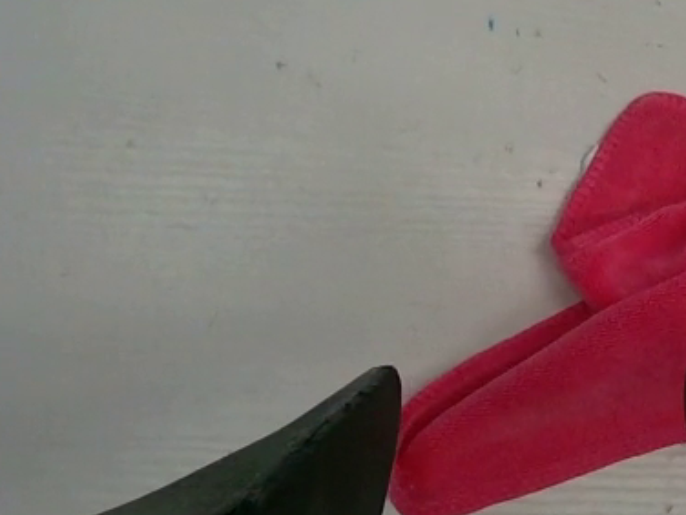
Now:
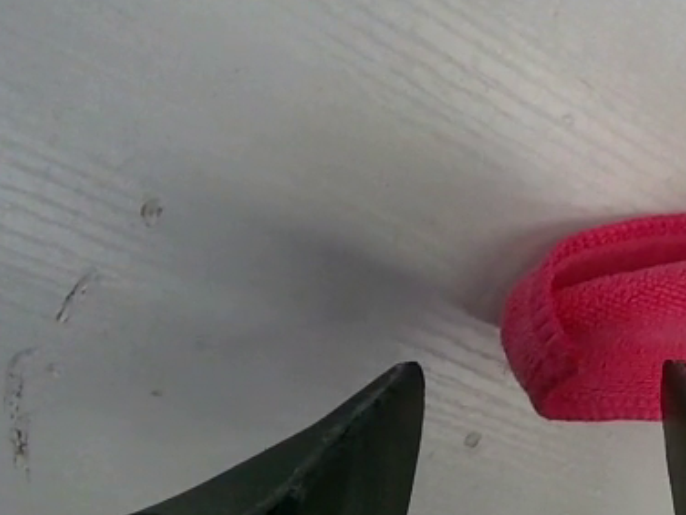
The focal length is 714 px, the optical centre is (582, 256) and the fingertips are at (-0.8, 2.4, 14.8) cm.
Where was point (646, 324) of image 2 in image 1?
[477, 434]
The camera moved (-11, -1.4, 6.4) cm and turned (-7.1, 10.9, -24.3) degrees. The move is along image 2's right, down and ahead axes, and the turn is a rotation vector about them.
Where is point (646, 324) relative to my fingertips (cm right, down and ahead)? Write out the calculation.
Same point in image 1: (477, 434)
Lens distortion: small
Without the rotation = (477, 434) rotated by (7.1, -10.9, 24.3) degrees = (291, 262)
Parallax in x = 291 − 646 = -355 px
Pixels from centre = 291 − 582 = -291 px
Depth = (focal length × move right − pixels from centre × move ahead) / parallax = (714 × (-11) − (-291) × 6.4) / (-355) = (-7854 − (-1862.4)) / (-355) = -5991.6 / (-355) = 16.9 cm
Right of the camera = (x − centre x) × depth / focal length = (646 − 582) × 16.9 / 714 = 1.5 cm
Down from the camera = (y − centre y) × depth / focal length = (324 − 256) × 16.9 / 714 = 1.6 cm
From the fingertips = (right, down, depth) − fingertips = (1.5, 1.6, 16.9) − (-0.8, 2.4, 14.8) = (2.3, -0.8, 2.1) cm
Would the fingertips close on that exact spot? no
